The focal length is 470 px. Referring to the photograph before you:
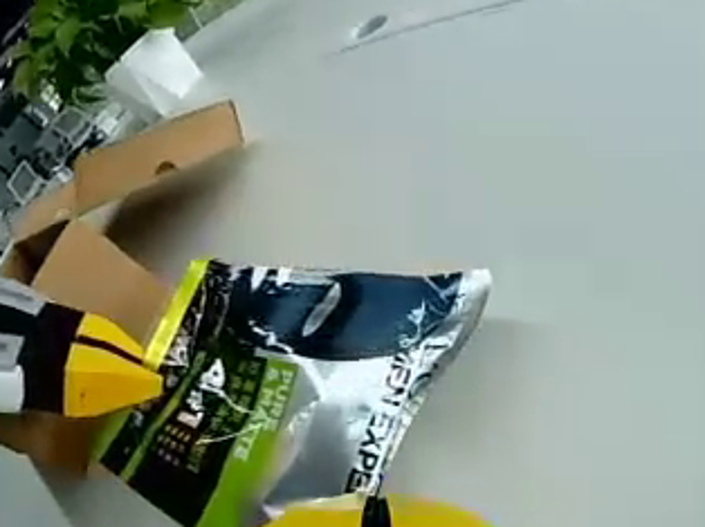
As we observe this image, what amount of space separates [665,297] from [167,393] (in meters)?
0.204

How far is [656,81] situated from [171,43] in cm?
72.7

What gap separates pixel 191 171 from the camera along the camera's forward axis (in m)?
0.456

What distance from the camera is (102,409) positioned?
178mm

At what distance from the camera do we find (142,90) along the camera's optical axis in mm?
675

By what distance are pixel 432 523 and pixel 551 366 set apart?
0.247 ft

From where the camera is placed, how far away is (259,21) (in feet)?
2.532

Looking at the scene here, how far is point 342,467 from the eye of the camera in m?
0.140

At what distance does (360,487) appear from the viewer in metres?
0.134

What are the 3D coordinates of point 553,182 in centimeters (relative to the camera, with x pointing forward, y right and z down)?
(18.4, 8.4, -3.5)

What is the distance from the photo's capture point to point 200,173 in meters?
0.434

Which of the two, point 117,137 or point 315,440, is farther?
point 117,137

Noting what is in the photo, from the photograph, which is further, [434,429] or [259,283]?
[259,283]

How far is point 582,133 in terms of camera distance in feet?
0.624

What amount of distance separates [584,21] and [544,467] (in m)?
0.257

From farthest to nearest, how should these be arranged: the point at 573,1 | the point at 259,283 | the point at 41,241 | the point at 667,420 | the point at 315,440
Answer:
the point at 41,241
the point at 573,1
the point at 259,283
the point at 315,440
the point at 667,420

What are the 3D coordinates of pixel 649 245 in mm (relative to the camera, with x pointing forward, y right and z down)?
(143, 104, -8)
